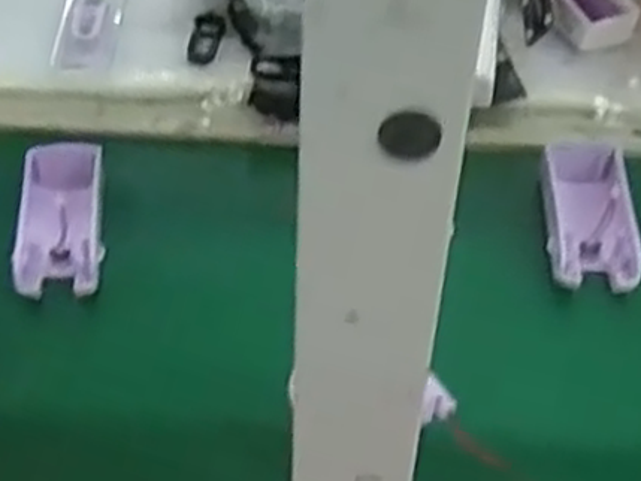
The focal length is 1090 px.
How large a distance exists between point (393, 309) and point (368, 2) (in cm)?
10.0

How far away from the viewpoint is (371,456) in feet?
1.17

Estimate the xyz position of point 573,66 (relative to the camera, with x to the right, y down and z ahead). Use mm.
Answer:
(168, -116, 742)

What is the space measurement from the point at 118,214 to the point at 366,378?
342mm

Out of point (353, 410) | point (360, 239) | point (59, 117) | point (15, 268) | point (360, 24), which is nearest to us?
point (360, 24)

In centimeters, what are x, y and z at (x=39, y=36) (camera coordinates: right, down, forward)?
(-19.4, -14.1, 74.2)

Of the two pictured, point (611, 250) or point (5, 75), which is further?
point (5, 75)

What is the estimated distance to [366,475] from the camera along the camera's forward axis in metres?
0.37

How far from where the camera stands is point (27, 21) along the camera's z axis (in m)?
0.75

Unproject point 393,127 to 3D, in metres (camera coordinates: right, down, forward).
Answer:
(0.018, -0.027, 0.265)

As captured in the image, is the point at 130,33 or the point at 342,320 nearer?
the point at 342,320

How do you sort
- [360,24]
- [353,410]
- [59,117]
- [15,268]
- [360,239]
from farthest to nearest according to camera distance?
[59,117], [15,268], [353,410], [360,239], [360,24]

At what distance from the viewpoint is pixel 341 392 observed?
0.33 m

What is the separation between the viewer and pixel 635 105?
2.333 ft

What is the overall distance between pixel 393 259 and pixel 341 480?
4.05 inches

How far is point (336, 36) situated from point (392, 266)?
0.249ft

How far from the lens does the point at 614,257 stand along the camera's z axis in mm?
620

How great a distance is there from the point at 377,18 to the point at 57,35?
1.775 ft

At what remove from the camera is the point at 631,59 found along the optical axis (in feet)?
2.44

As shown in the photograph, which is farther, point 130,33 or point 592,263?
point 130,33

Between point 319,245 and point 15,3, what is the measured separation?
0.54 meters

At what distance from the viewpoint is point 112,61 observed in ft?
2.36

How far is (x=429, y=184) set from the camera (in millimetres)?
277
